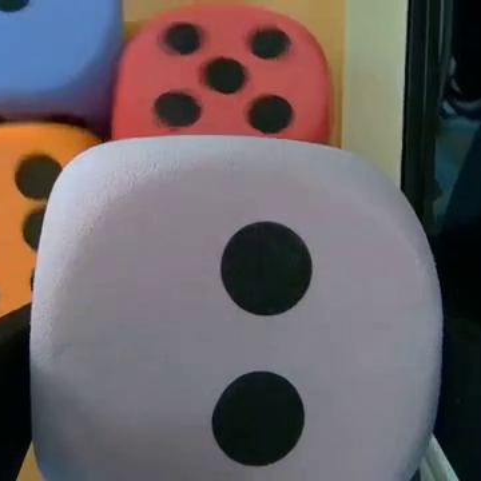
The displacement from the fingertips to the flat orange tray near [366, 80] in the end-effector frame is 10.5 centimetres right, 5.9 centimetres up and 19.4 centimetres forward.
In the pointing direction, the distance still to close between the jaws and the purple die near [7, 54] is 8.2 centimetres.
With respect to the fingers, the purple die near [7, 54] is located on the left.
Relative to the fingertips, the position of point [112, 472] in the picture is lower.
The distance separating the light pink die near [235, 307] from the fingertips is 2.8 centimetres.
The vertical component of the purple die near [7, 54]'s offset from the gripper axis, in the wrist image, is 6.7 centimetres up.
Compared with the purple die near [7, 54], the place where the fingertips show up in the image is lower.
